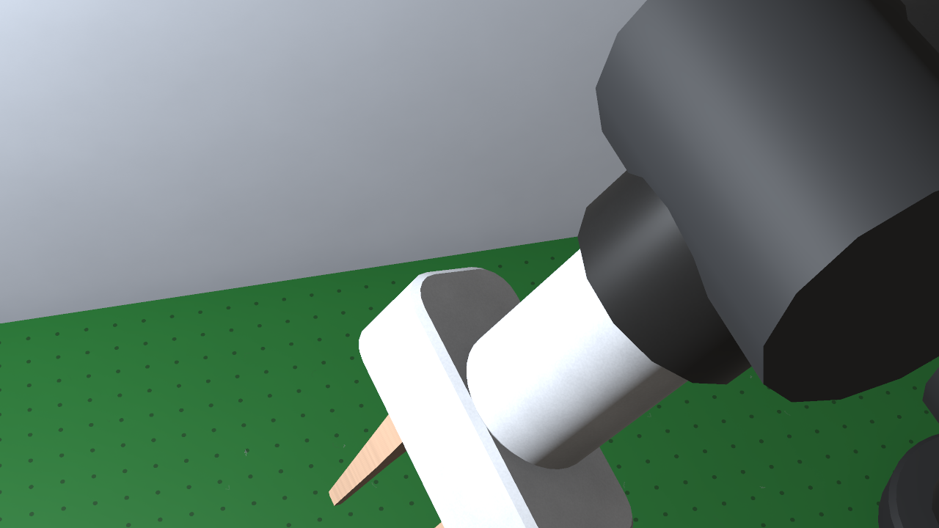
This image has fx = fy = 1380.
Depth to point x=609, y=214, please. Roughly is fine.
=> Roughly 17 inches from the viewpoint.
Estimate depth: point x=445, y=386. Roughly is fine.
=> Somewhere near 20 inches.
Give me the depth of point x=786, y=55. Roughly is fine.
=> The camera is 15 inches from point x=786, y=55.
